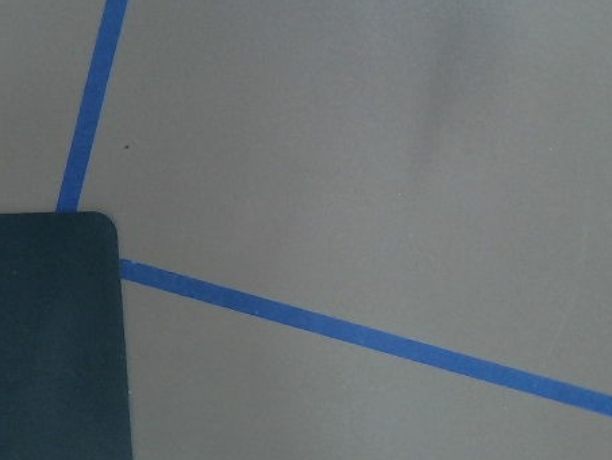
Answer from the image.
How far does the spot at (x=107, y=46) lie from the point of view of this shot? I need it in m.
0.282m or so.
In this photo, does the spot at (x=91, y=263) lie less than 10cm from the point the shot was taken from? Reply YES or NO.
NO
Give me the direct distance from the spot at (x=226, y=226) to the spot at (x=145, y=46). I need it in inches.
roughly 3.6in
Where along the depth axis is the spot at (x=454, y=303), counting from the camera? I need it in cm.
Roughly 30.3cm from the viewpoint.
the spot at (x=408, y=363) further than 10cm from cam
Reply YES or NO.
YES
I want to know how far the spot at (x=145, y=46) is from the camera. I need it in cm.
28.3cm or so.
